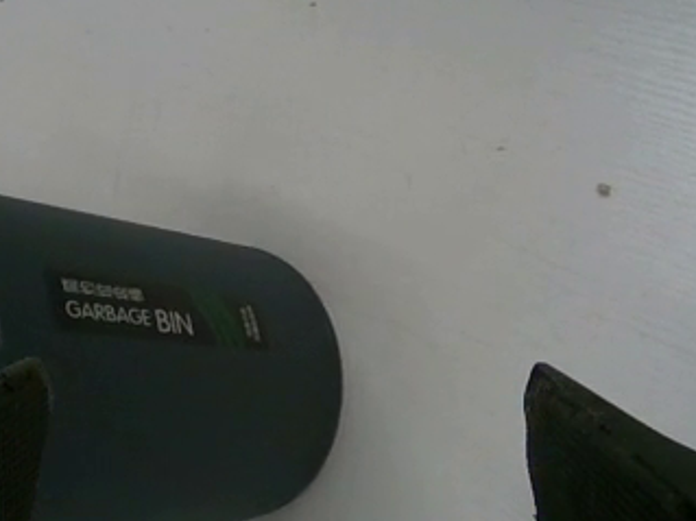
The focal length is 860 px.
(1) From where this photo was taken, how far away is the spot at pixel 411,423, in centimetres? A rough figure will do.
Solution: Approximately 43 centimetres.
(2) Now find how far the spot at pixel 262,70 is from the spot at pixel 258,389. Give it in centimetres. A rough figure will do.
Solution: Approximately 21 centimetres.
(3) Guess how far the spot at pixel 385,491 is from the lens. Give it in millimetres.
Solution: 435 millimetres or so.
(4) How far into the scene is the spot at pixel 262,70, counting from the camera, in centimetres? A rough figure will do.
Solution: The spot at pixel 262,70 sits about 51 centimetres away.
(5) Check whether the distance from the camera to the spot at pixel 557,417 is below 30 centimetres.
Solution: yes
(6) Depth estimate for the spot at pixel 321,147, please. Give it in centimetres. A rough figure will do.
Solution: 48 centimetres.
